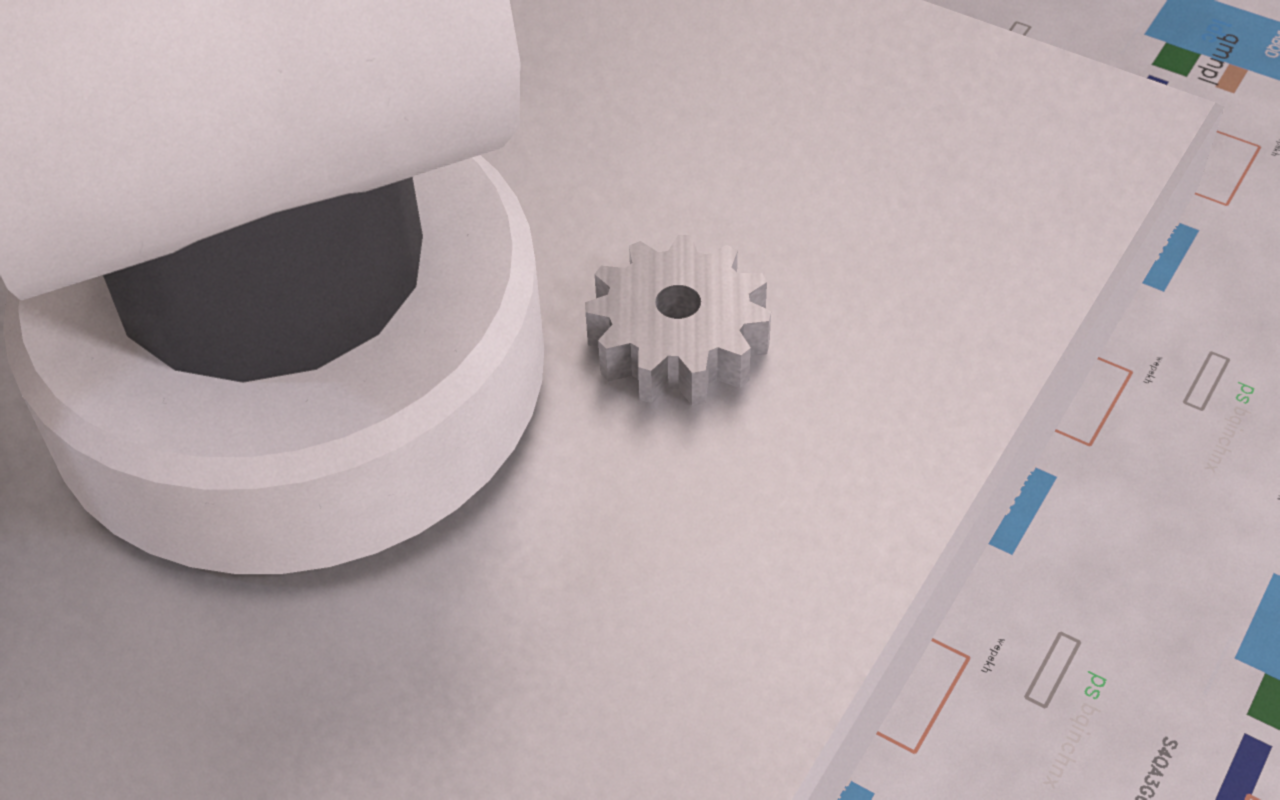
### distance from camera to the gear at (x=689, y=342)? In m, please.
About 0.341 m

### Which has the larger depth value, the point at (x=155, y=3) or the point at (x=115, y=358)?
The point at (x=115, y=358)

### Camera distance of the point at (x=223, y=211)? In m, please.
About 0.264 m

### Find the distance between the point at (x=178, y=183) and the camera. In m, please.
About 0.253 m

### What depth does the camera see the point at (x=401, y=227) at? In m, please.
About 0.306 m

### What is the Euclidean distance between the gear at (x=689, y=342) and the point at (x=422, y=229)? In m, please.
About 0.058 m

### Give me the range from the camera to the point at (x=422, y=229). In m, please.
About 0.329 m

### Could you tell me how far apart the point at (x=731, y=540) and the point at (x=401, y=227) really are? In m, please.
About 0.086 m

